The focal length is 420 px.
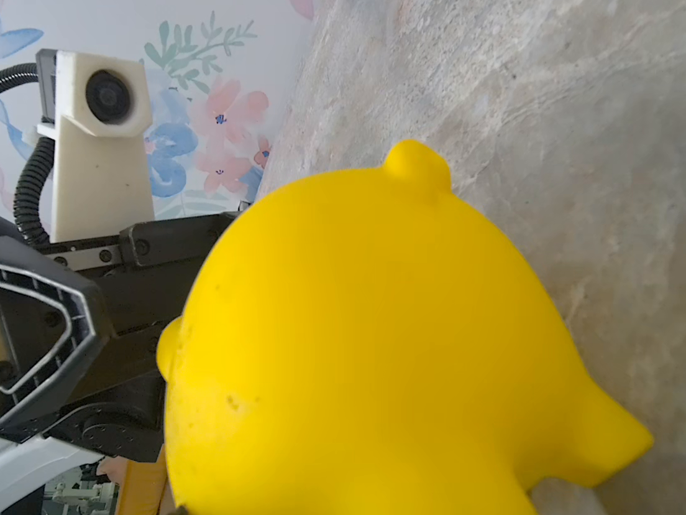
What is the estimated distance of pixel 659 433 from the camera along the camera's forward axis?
0.303 ft

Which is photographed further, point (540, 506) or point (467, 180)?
point (467, 180)

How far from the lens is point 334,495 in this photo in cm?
7.1

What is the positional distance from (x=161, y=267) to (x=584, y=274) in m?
0.189

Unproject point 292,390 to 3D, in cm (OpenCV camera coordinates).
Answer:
(-1.0, 2.3, 7.7)

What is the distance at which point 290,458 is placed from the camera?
74 mm

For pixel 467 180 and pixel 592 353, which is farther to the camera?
pixel 467 180

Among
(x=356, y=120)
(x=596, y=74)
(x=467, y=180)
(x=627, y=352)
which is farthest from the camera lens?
(x=356, y=120)

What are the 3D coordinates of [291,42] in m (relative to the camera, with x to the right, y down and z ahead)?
(-0.060, -0.232, 0.516)

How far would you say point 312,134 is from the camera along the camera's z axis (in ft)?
1.232

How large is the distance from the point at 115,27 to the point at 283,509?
52.4cm

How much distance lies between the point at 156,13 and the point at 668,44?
49.0 centimetres

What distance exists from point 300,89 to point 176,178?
0.226 m

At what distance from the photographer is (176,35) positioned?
1.586 ft

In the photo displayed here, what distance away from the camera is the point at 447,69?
0.206m

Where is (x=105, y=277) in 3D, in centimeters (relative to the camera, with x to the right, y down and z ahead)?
(-11.2, 1.0, 19.9)

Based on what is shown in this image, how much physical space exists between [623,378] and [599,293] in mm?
22

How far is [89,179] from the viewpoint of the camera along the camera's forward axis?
0.204 m

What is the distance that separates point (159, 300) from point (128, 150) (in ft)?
0.228

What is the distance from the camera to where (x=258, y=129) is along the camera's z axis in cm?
55.9

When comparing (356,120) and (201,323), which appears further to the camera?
(356,120)

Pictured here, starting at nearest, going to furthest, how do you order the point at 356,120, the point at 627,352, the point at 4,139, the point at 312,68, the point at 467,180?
the point at 627,352
the point at 467,180
the point at 356,120
the point at 312,68
the point at 4,139

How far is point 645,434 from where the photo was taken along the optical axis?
0.090 meters
